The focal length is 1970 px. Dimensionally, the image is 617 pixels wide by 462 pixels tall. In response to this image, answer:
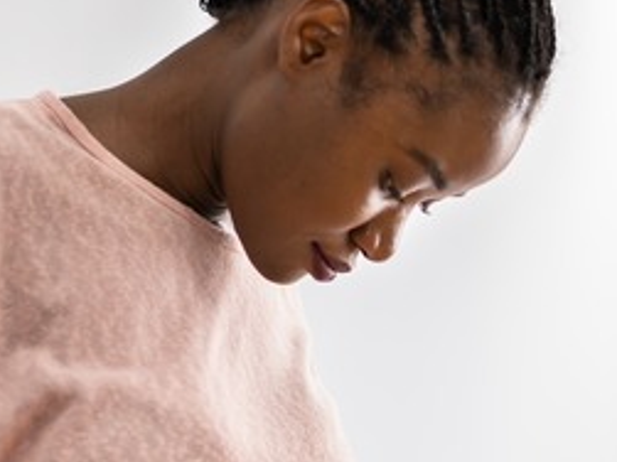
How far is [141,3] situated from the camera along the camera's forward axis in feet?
5.81

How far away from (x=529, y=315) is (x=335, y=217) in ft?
7.78

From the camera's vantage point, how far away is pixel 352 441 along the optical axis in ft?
7.77

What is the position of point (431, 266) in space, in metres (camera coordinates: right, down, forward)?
(0.17, 0.05, 2.73)

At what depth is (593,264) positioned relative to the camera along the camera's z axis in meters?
3.72

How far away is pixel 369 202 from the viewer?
0.93 m

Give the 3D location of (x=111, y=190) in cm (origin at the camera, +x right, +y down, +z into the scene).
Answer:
(-9, -2, 89)

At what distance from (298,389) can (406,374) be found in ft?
5.33

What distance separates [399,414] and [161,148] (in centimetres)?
167

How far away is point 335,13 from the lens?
0.91 meters

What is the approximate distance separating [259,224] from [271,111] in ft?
0.18

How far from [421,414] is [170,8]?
0.99m

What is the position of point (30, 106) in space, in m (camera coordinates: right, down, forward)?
(-0.13, -0.06, 0.90)

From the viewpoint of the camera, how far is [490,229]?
3.04 metres

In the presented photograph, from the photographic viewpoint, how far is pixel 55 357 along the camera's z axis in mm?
838

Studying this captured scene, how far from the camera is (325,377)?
89.4 inches

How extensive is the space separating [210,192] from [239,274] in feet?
0.16

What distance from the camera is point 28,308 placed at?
33.0 inches
